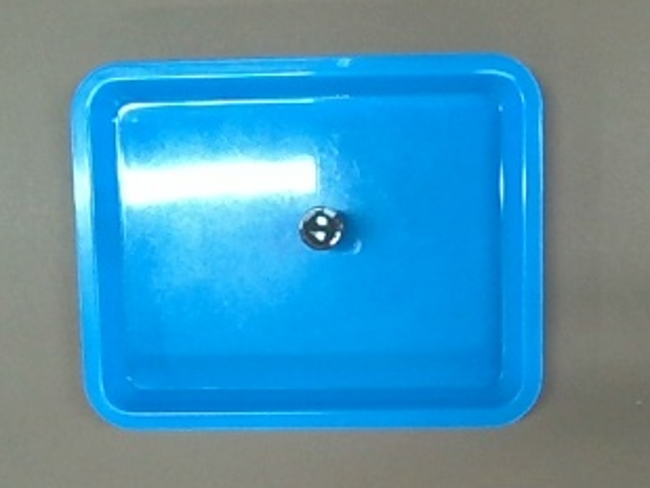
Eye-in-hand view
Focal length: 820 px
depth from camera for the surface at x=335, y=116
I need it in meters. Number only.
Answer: 0.609
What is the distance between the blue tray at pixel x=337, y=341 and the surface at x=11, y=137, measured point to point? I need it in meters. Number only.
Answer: 0.288
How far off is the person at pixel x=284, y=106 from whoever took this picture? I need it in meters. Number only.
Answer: No person visible
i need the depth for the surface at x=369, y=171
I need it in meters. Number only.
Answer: 0.608
